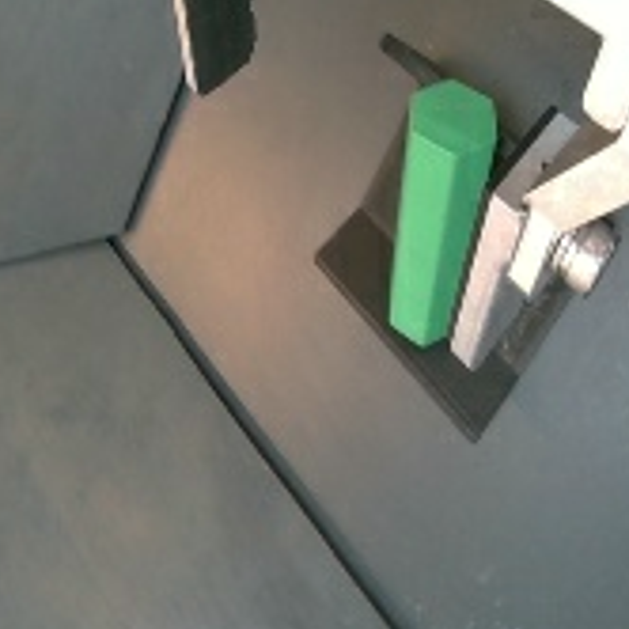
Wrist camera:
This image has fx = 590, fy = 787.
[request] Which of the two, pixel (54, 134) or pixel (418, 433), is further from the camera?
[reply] pixel (54, 134)
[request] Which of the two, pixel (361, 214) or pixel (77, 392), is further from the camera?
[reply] pixel (77, 392)
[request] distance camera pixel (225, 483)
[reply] about 407 mm
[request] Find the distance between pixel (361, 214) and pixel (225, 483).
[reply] about 167 mm
